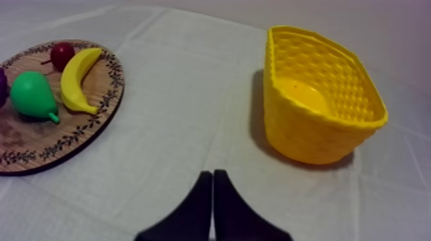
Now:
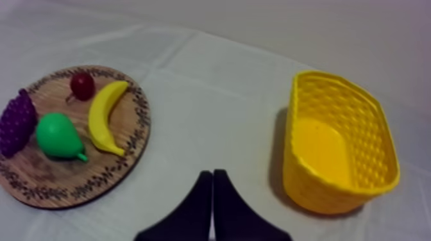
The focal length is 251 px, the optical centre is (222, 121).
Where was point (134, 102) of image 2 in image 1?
[107, 67]
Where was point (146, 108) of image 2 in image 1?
[119, 70]
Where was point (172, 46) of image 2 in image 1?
[145, 21]
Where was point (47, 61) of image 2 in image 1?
[20, 41]
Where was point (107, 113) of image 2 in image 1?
[80, 78]
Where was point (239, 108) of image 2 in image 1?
[214, 70]
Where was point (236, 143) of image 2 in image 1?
[213, 100]
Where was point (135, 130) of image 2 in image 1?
[108, 90]
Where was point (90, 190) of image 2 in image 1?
[60, 149]
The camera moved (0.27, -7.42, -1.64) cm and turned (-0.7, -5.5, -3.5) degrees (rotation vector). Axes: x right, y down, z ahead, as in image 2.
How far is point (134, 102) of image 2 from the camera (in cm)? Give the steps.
Match in image 1: (107, 67)
Lens distortion: too large to triangulate
Estimated depth ≈ 41.6 cm
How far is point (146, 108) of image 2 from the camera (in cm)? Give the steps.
Match in image 1: (119, 70)
Lens distortion: too large to triangulate
Estimated depth ≈ 41.0 cm
